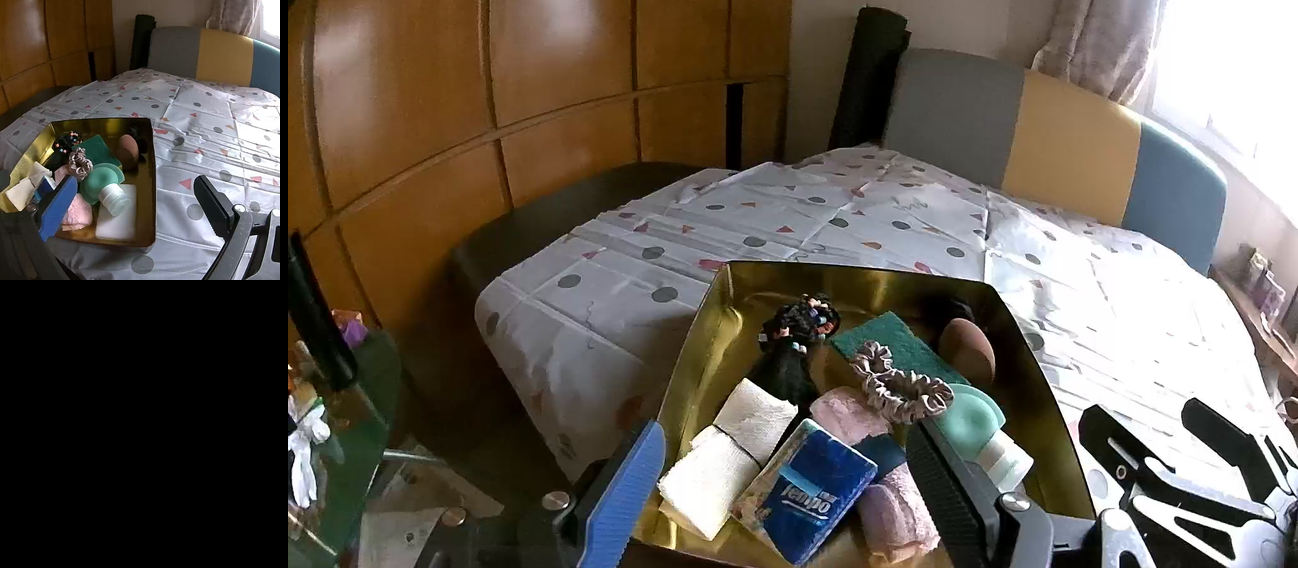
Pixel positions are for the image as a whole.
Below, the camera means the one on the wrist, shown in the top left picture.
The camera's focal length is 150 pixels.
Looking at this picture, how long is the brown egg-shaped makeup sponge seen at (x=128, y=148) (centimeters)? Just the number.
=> 7
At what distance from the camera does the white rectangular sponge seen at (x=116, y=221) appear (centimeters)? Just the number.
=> 19
